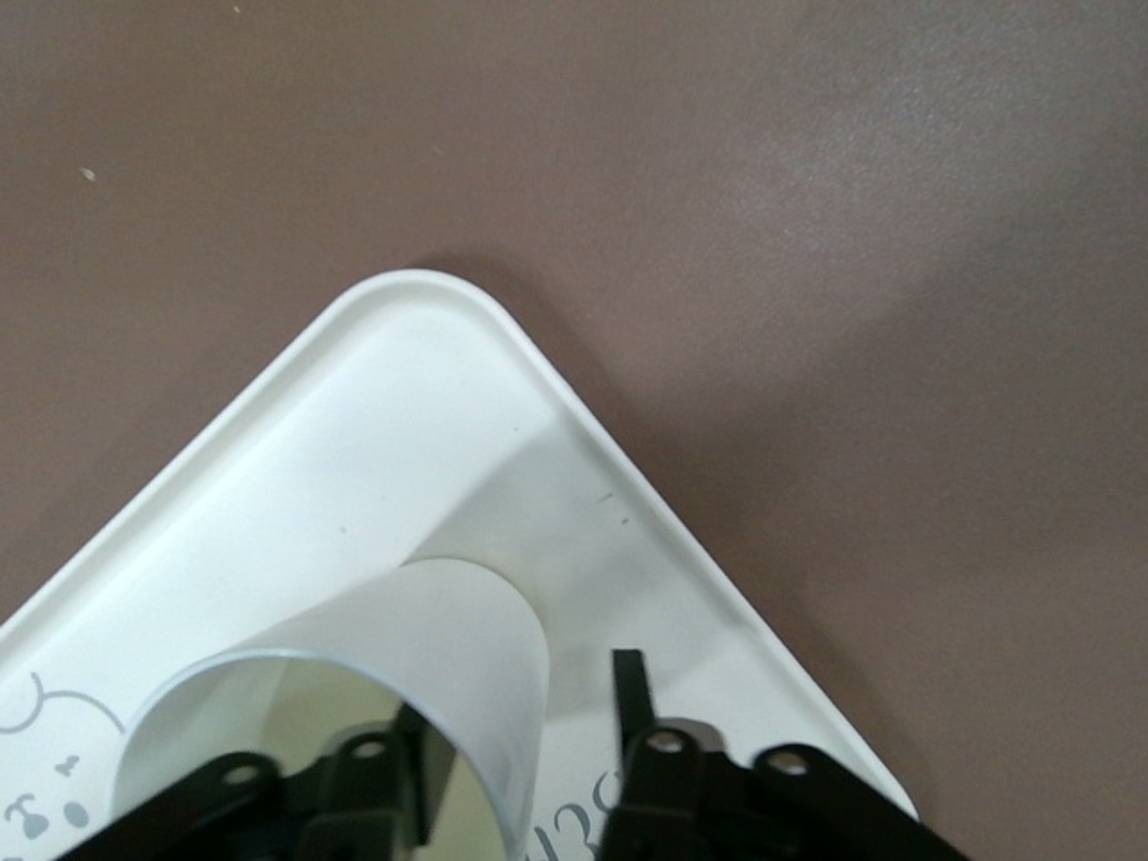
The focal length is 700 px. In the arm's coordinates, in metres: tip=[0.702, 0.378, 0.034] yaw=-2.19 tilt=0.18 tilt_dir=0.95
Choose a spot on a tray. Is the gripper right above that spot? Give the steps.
Tray: pixel (359, 431)
Spot straight below the gripper: (532, 685)
Error right in the image ≈ -0.055 m
Error up in the image ≈ 0.057 m
Image right, in the arm's axes = (cos(yaw), sin(yaw)) = (cos(-2.19), sin(-2.19)) = (-0.580, -0.814)
Image up, in the arm's axes = (-sin(yaw), cos(yaw)) = (0.814, -0.580)
Move = error right · image right + error up · image up = -0.055 · (-0.580, -0.814) + 0.057 · (0.814, -0.580) = (0.078, 0.012) m
Target = tip + move = (0.702, 0.378) + (0.078, 0.012) = (0.780, 0.390) m
Distance to move = √(0.078² + 0.012²) = 0.079 m
Lined up (within 0.02 m)? 0.079 ≥ 0.02, so no
